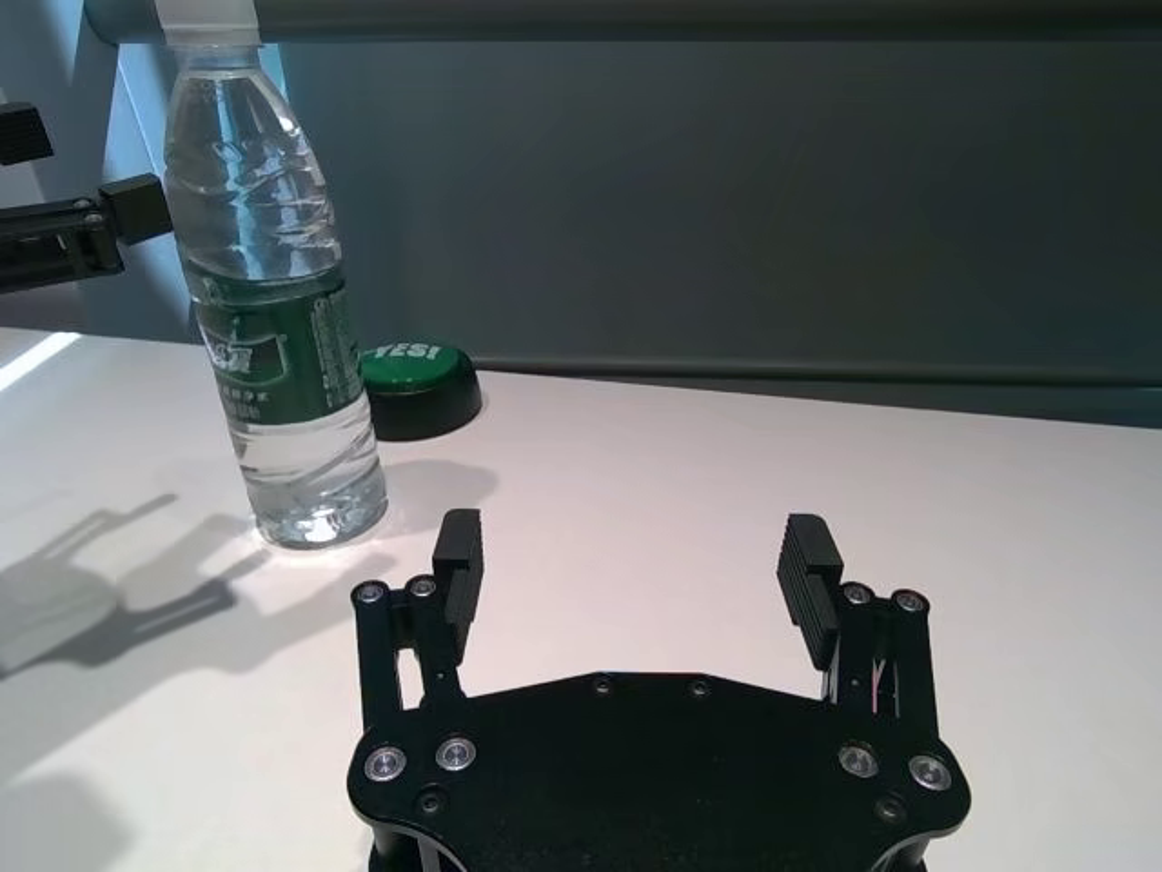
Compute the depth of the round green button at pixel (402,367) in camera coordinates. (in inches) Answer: about 16.8 inches
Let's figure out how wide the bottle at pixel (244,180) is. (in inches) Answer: about 2.2 inches
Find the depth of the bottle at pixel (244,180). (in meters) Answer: about 0.254 meters
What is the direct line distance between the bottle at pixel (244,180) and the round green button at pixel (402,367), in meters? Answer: about 0.180 meters
